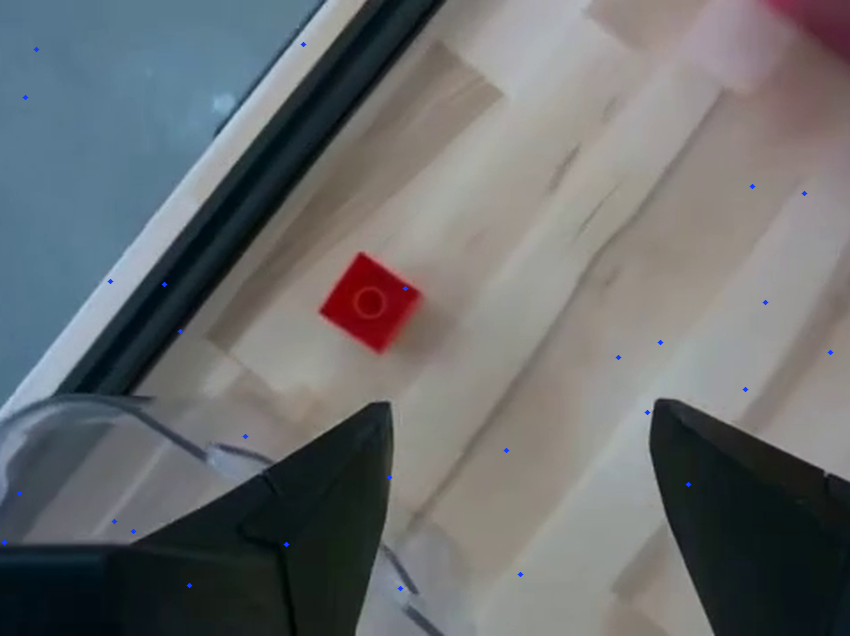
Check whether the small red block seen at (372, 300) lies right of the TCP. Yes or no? No.
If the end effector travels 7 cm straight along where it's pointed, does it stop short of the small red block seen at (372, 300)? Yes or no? Yes.
